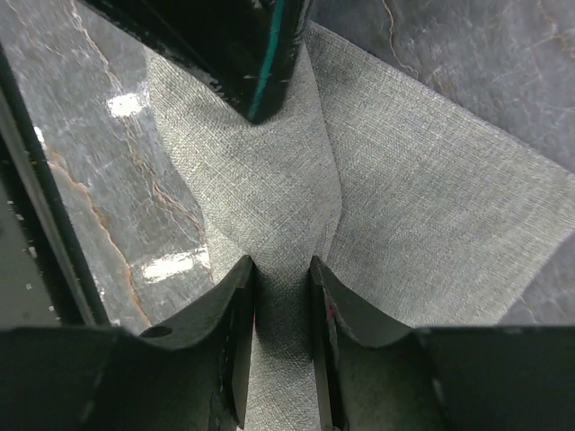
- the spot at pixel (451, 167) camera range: 6.0 inches
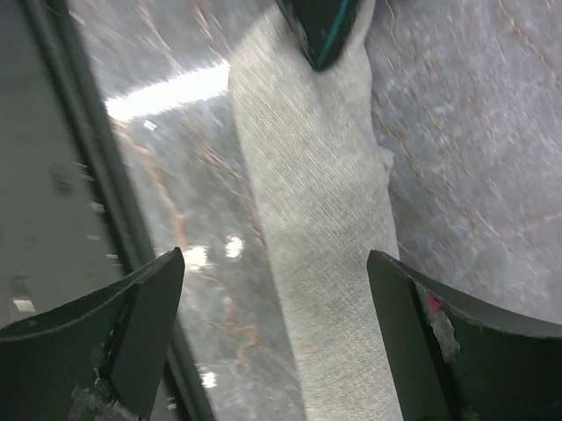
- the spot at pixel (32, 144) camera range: 7.4 inches
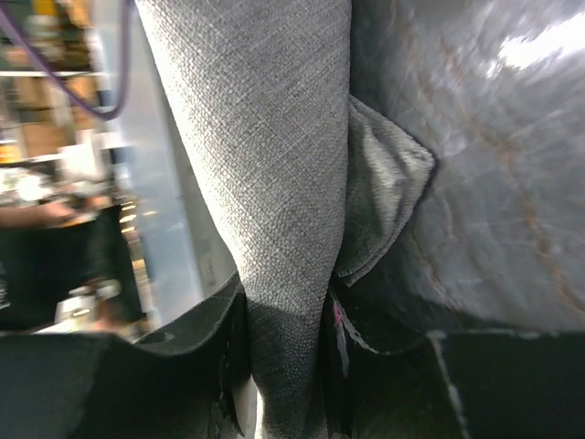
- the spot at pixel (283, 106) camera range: 3.9 inches
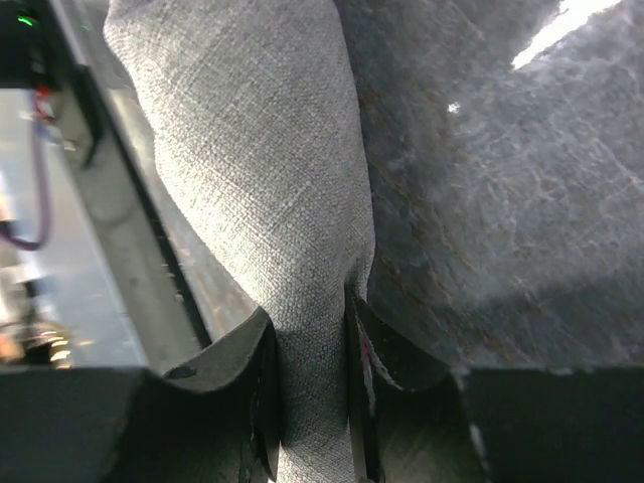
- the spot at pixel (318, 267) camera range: 4.0 inches
